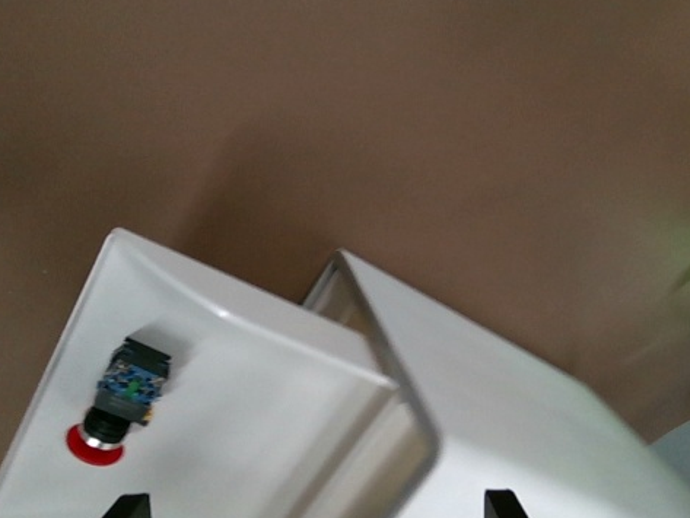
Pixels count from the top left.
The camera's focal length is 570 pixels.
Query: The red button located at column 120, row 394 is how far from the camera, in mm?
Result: 344 millimeters
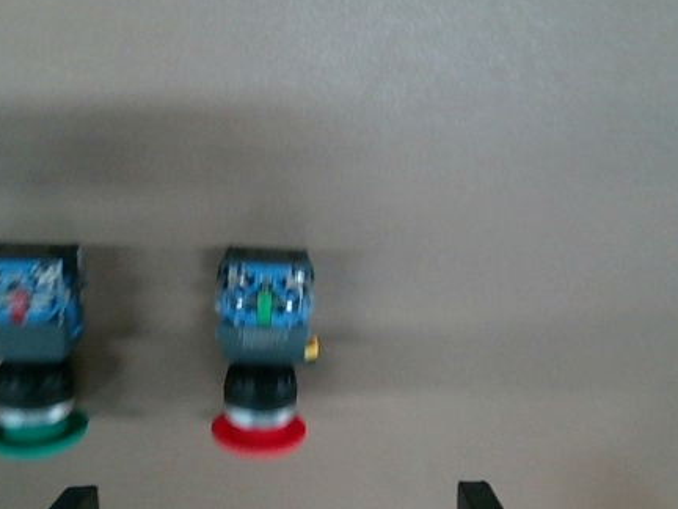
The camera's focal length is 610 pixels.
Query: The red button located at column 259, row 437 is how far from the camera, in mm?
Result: 240 millimeters
